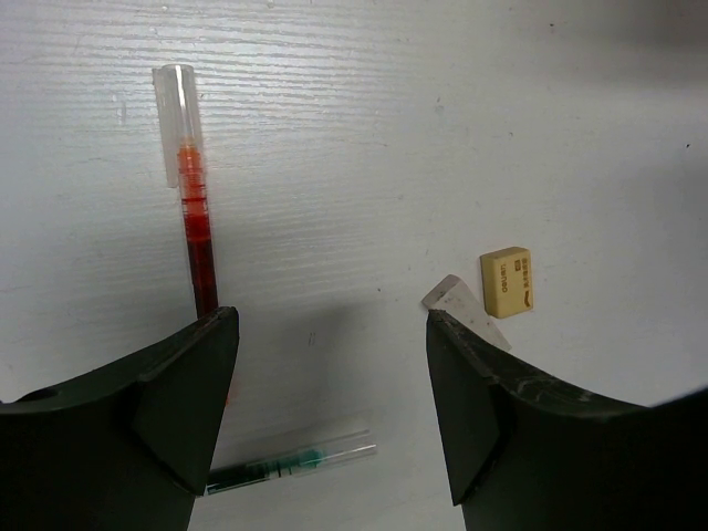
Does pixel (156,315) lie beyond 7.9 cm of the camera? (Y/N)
Y.
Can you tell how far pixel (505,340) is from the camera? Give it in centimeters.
About 22.6 cm.
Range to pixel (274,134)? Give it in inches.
About 7.1 in.
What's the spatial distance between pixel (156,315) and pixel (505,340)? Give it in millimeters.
About 170 mm.
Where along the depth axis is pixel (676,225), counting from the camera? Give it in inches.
About 10.1 in.
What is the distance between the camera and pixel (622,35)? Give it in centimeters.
About 21.8 cm.
